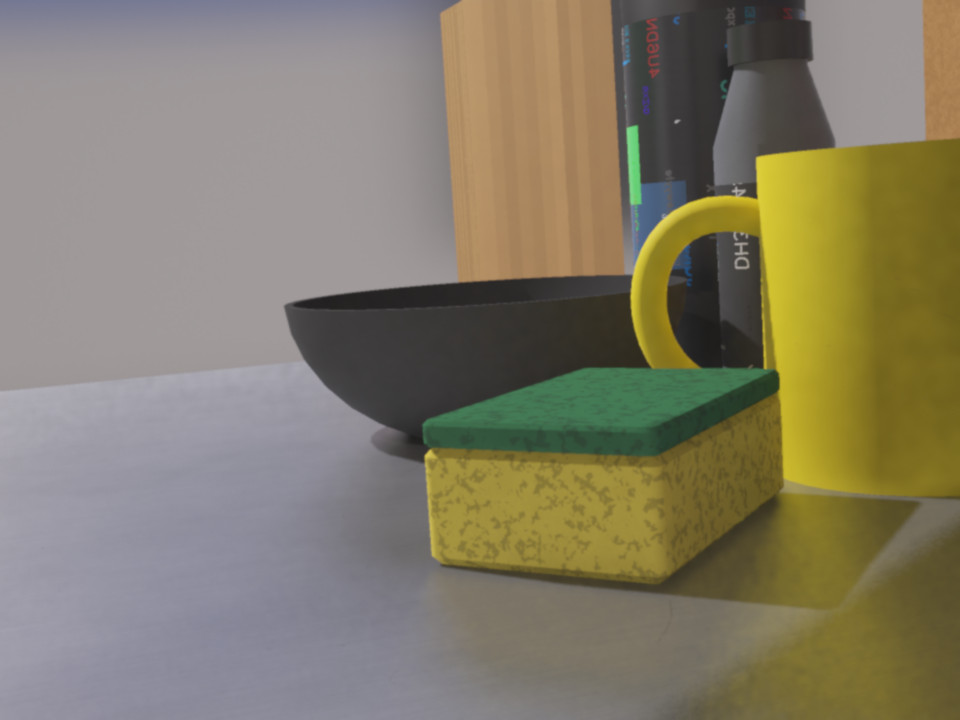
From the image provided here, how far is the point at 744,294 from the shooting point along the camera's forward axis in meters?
0.449

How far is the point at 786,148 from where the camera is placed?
0.436 meters

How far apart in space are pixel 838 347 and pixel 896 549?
67 mm

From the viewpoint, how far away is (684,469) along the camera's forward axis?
26.2 centimetres

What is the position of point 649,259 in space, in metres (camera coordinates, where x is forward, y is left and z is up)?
(0.356, -0.048, 0.028)

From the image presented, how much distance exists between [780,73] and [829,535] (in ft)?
0.695

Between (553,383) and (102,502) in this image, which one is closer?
(553,383)

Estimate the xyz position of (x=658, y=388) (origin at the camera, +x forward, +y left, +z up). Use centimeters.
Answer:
(30.2, -4.3, -0.7)

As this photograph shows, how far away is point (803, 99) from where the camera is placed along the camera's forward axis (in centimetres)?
44.0

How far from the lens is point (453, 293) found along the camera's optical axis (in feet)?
1.714

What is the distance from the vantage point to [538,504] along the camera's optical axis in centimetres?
26.4

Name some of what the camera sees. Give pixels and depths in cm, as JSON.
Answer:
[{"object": "sponge", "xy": [604, 471], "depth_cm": 25.6}]

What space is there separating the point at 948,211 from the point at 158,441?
0.972ft

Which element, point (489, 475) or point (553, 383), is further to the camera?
point (553, 383)

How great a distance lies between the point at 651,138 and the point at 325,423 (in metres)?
0.175

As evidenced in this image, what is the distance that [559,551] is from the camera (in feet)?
0.864

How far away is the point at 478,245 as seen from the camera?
2766 millimetres

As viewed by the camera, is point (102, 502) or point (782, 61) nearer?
point (102, 502)
